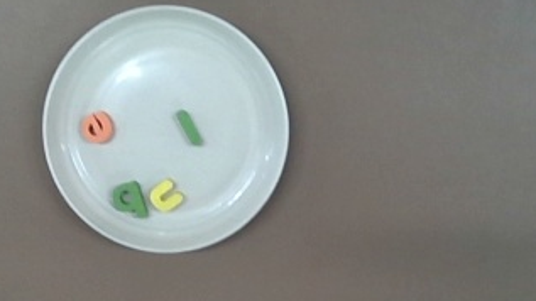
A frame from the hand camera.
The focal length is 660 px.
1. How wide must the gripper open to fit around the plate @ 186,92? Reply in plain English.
It measures about 198 mm.
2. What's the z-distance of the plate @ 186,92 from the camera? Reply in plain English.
540 mm or so.
